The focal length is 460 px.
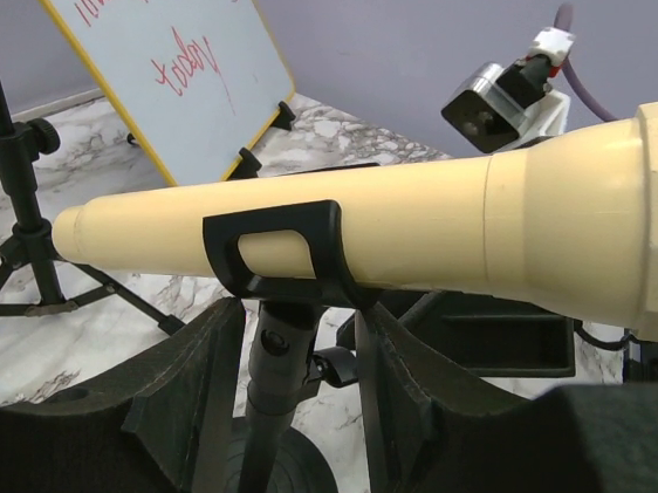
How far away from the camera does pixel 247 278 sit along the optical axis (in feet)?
0.452

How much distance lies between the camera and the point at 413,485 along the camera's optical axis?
0.074 m

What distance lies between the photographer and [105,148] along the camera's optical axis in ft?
1.777

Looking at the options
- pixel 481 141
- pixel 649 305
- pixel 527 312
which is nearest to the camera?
pixel 649 305

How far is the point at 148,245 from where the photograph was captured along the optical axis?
0.519 ft

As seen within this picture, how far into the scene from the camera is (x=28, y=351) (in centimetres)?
32.7

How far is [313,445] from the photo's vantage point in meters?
0.304

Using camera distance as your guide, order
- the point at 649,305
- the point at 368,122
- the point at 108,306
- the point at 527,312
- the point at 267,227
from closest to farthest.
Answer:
the point at 649,305
the point at 267,227
the point at 527,312
the point at 108,306
the point at 368,122

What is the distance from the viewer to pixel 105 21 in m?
0.394

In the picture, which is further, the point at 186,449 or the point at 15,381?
the point at 15,381

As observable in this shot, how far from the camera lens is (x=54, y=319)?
0.352m

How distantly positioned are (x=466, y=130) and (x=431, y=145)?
0.452m

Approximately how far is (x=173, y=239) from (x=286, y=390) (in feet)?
0.240

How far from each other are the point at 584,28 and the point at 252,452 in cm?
61.1

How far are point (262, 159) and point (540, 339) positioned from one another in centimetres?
45.6

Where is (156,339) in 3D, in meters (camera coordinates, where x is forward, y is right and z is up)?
(0.356, -0.136, -0.073)

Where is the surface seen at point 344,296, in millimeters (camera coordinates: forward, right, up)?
(123, 4, -13)

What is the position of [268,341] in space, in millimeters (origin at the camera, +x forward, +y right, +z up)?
(161, -21, -33)

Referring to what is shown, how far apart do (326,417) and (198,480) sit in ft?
0.808

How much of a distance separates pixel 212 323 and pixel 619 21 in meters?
0.633

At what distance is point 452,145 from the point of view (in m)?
0.711

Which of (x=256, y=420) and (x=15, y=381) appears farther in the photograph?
(x=15, y=381)

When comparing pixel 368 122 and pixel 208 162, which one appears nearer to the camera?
pixel 208 162
